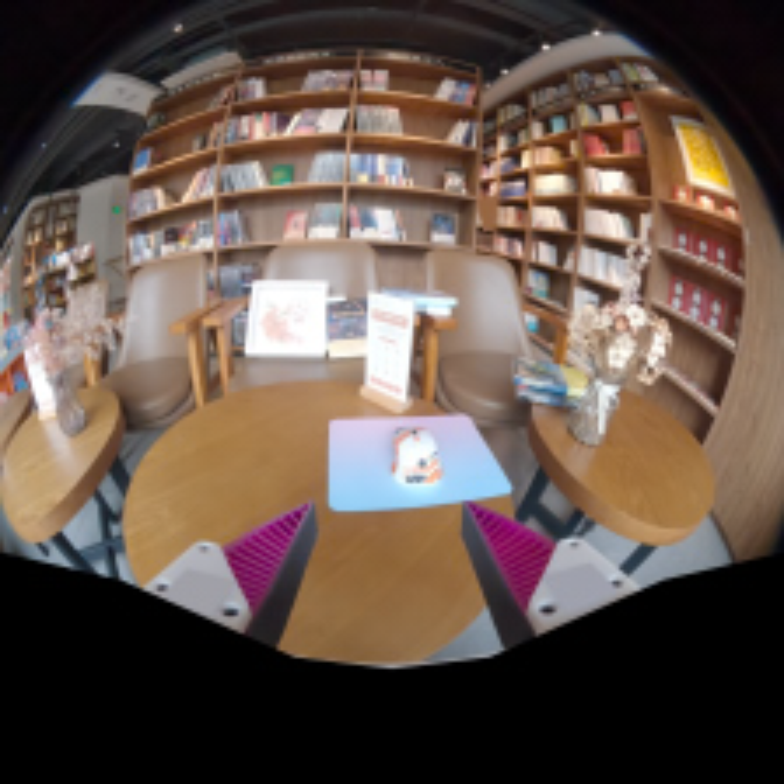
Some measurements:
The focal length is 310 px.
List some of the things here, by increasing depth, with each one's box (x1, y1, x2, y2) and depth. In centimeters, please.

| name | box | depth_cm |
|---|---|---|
| round wooden side table | [122, 382, 486, 662] | 27.7 |
| glass vase | [567, 378, 623, 444] | 46.6 |
| white sign with wooden base | [360, 294, 413, 413] | 53.4 |
| brown leather chair | [102, 256, 206, 430] | 78.5 |
| white framed picture | [245, 280, 329, 357] | 102.1 |
| book | [326, 298, 368, 357] | 104.9 |
| brown leather chair | [262, 238, 378, 298] | 110.3 |
| brown leather chair | [424, 248, 536, 427] | 113.6 |
| book | [270, 164, 294, 186] | 155.6 |
| book | [284, 210, 308, 238] | 180.7 |
| book | [430, 214, 455, 245] | 186.8 |

